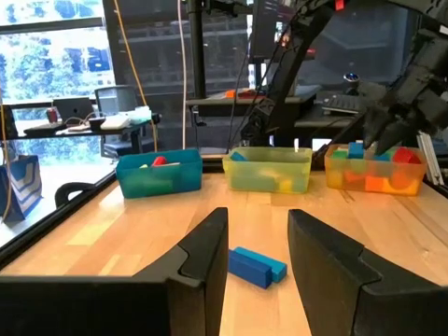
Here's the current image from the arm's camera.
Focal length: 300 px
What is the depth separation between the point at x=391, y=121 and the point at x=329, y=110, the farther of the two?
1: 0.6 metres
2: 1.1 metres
1: 0.6 metres
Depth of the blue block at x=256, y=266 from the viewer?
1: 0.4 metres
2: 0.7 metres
1: 0.4 metres
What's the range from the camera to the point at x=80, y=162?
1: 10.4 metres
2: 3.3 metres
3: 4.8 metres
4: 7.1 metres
2: 3.3 metres
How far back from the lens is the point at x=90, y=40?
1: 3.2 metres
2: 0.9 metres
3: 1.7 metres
1: 3.2 metres
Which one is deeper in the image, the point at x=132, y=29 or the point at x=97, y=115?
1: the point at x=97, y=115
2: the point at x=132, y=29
2: the point at x=132, y=29
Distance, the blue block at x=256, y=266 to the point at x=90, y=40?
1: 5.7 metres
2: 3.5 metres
2: 3.5 metres
